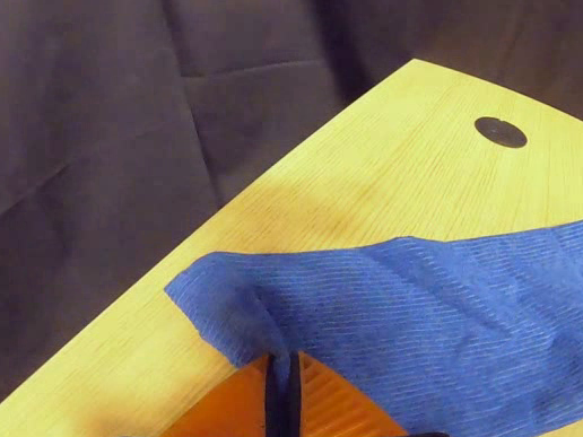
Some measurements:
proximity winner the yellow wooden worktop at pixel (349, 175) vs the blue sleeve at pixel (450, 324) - The blue sleeve
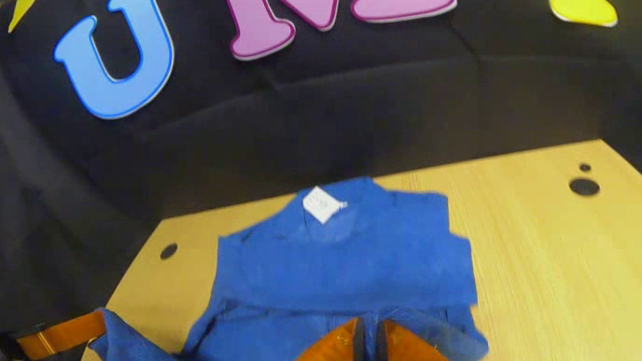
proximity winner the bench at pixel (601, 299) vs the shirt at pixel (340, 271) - The bench
